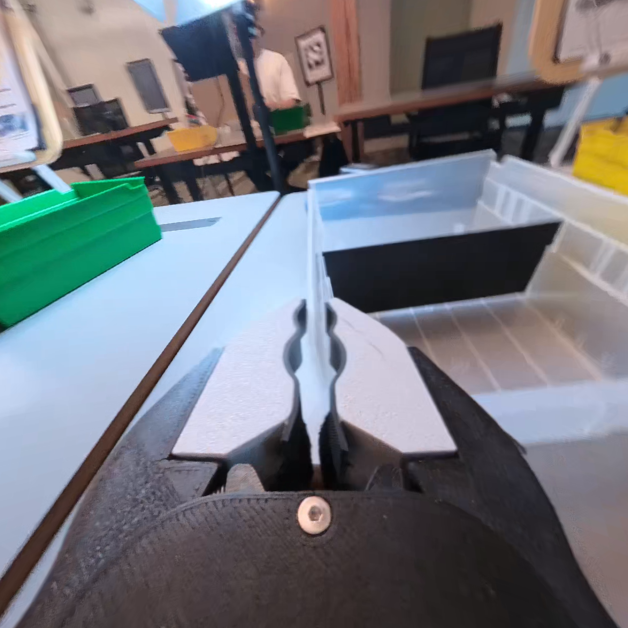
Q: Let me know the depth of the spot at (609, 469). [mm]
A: 152 millimetres.
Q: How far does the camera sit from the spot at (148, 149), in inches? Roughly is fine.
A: 79 inches.
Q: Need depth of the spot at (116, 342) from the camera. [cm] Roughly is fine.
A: 31 centimetres.
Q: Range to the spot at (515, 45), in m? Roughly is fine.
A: 3.32 metres.
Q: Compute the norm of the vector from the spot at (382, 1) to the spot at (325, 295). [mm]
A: 7491 millimetres.
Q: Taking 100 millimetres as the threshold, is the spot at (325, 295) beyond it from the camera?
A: Yes.
